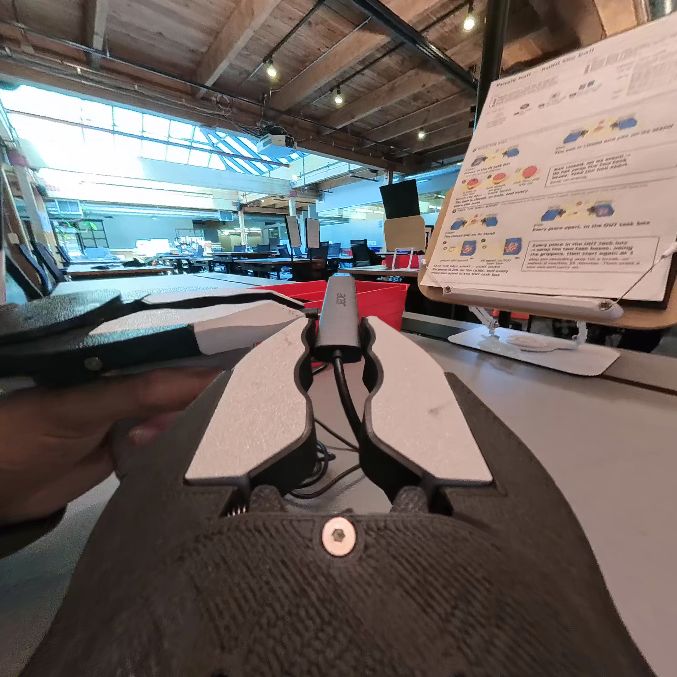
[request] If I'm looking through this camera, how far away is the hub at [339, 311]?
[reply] About 14.6 centimeters
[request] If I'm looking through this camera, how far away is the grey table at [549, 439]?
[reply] About 26.1 centimeters
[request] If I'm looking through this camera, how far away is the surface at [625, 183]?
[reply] About 35.5 centimeters
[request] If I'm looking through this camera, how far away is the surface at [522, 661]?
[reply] About 3.8 centimeters
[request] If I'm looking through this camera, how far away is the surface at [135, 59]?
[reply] About 388.5 centimeters
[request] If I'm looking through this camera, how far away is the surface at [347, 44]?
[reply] About 362.6 centimeters
